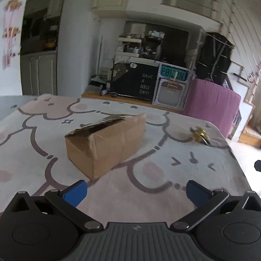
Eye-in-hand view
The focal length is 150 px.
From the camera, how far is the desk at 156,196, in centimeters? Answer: Close to 23.0 cm.
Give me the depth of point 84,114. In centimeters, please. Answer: That's 45.5 cm.
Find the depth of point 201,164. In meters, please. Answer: I'd estimate 0.315 m.
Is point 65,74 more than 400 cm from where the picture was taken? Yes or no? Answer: no
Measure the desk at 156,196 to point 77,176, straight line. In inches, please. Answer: About 5.6 in apart.
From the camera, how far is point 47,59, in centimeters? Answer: Approximately 187.3 cm.
